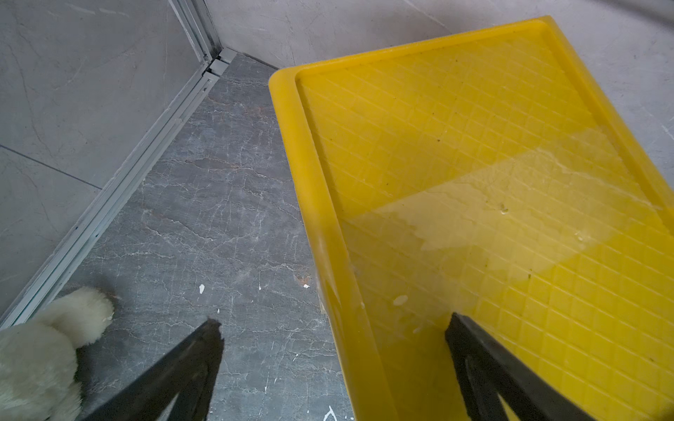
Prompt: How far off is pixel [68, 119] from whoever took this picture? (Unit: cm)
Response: 29.4 cm.

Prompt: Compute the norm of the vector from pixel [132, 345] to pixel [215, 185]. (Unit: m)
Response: ~0.199 m

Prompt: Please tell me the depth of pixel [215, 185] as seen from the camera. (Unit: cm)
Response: The camera is 33.4 cm from pixel [215, 185].

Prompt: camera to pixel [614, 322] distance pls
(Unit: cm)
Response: I'd say 10.1 cm.

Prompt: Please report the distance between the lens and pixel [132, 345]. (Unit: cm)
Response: Around 27.3 cm.

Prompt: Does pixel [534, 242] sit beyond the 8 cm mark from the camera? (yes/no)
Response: Yes

